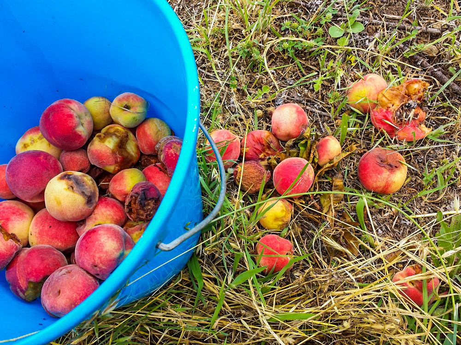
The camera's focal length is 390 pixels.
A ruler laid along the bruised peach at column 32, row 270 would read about 0.067 meters.
